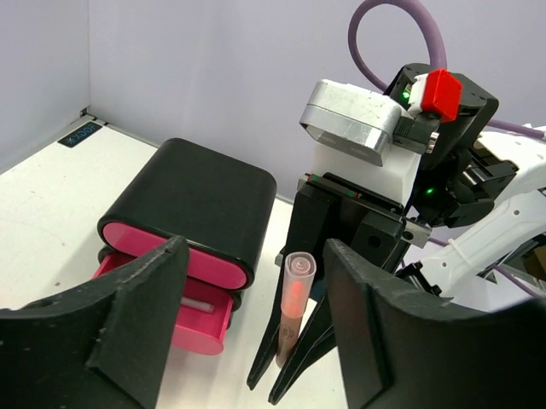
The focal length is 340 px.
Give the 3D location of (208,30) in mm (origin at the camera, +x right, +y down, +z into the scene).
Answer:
(-115, -352, 659)

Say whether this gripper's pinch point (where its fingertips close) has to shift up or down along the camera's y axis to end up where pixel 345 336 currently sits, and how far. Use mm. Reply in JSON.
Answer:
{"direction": "down", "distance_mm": 26}

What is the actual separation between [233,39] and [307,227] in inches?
23.19

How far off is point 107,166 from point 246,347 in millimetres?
457

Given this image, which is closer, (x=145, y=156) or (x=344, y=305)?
(x=344, y=305)

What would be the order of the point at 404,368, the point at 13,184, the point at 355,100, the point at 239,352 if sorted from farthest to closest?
the point at 13,184, the point at 239,352, the point at 355,100, the point at 404,368

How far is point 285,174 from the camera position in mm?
823

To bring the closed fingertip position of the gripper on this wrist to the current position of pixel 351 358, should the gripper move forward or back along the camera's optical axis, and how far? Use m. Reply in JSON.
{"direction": "back", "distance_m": 0.047}

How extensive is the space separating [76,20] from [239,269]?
63.2 cm

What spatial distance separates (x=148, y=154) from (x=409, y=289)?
2.447 ft

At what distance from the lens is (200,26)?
65.8 cm

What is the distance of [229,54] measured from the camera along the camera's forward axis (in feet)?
2.23

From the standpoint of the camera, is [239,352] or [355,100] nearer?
[355,100]

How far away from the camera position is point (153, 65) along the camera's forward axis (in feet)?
2.39

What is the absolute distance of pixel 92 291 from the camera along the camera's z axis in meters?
0.09

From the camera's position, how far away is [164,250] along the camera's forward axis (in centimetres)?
12.5

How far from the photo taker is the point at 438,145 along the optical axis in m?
0.22

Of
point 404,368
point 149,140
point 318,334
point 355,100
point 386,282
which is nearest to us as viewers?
point 404,368

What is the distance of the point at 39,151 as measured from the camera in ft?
2.16

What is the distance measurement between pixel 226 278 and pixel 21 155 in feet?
1.72

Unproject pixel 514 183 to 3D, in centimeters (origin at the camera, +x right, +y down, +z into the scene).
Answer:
(22.5, -2.2, 30.0)

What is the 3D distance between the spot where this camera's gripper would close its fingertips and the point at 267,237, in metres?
0.55

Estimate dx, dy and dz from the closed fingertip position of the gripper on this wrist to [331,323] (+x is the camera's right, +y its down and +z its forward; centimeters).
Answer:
(4.2, 4.9, 4.0)

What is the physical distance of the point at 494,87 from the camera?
1.962 feet

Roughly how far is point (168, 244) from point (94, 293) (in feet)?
0.16

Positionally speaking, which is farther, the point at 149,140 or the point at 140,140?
the point at 149,140

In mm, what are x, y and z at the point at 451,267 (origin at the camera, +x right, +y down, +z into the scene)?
(279, 91, 501)
